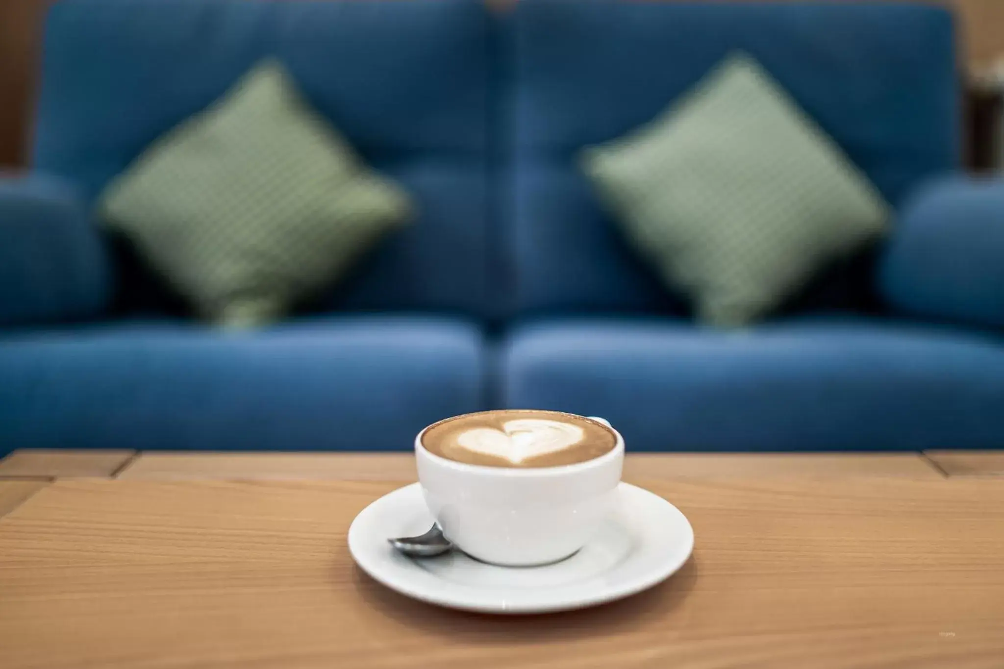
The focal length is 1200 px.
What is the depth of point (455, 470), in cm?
53.6
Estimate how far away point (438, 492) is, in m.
0.547
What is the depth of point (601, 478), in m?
0.541
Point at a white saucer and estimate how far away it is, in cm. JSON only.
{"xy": [526, 589], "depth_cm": 51.4}
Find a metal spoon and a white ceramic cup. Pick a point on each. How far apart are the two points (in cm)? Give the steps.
Metal spoon: pixel (423, 544), depth ~ 55.0 cm
White ceramic cup: pixel (519, 504), depth ~ 52.8 cm
Offset in the image plane ~ 4.9 cm
Depth offset = 55.0 - 52.8 = 2.2 cm
Distance = sqrt(offset in the image plane**2 + depth offset**2) = sqrt(4.9**2 + 2.2**2) = 5.4 cm
